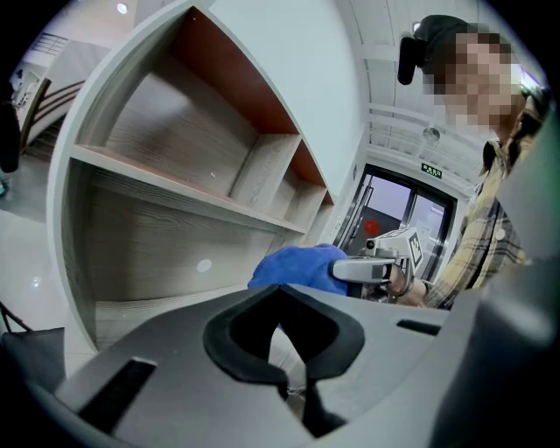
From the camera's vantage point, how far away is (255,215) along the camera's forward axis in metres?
0.268

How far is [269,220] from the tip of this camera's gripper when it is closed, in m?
0.210

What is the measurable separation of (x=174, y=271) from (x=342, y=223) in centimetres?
247.0

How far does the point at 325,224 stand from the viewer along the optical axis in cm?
76.9

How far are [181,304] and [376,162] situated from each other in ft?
10.211

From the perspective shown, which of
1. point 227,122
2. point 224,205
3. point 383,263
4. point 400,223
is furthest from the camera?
point 400,223

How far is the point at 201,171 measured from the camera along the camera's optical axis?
266 mm

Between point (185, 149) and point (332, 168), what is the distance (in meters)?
0.904

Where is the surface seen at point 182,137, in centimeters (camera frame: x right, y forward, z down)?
(-19.4, 20.2, -17.1)

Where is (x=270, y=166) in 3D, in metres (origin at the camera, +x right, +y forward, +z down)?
(-0.020, 0.292, -0.131)

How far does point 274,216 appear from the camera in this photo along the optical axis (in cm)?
56.4

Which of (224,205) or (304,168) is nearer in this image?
(224,205)

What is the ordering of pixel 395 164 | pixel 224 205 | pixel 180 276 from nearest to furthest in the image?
1. pixel 224 205
2. pixel 180 276
3. pixel 395 164

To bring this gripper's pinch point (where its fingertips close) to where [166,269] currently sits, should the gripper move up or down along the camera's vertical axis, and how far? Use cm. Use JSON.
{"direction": "down", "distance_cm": 6.7}

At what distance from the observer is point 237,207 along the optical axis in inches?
8.78

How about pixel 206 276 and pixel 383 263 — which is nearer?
pixel 383 263

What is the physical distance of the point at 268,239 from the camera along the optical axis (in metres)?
0.592

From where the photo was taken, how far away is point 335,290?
0.144 meters

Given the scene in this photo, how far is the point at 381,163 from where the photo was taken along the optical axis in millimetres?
2015

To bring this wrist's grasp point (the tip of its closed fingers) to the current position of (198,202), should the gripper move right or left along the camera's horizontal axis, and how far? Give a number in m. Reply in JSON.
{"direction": "left", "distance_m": 0.193}

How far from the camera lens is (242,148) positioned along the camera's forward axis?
32.1 centimetres

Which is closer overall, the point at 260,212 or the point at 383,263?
the point at 383,263

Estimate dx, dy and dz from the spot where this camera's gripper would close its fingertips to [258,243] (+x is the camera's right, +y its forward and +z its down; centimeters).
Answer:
(-9.6, 43.9, 3.4)

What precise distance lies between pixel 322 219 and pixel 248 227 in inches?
19.30

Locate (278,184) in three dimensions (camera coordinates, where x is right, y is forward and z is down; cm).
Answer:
(-0.1, 28.3, -8.6)

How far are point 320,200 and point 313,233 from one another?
0.976ft

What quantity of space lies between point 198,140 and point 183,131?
0.037 m
